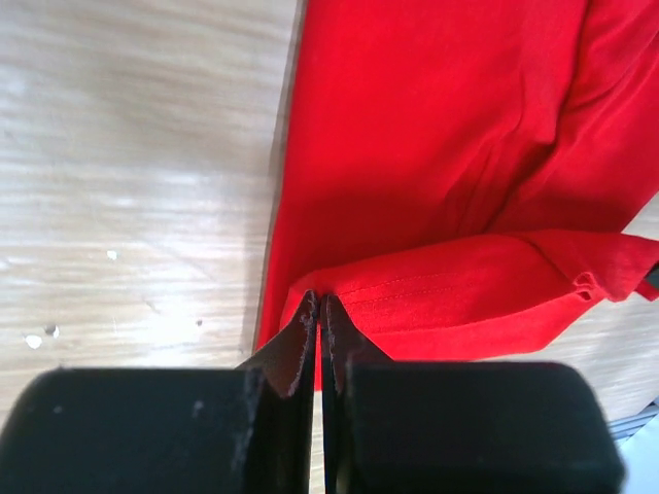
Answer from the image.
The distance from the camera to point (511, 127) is 0.193 m.
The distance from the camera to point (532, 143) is 0.205 m.
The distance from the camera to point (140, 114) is 0.145 m.
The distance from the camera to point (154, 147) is 0.153 m.
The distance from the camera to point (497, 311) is 0.188 m.
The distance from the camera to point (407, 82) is 0.167 m.
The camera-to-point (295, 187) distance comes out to 0.178 m.
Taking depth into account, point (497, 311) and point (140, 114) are 0.171 m apart.
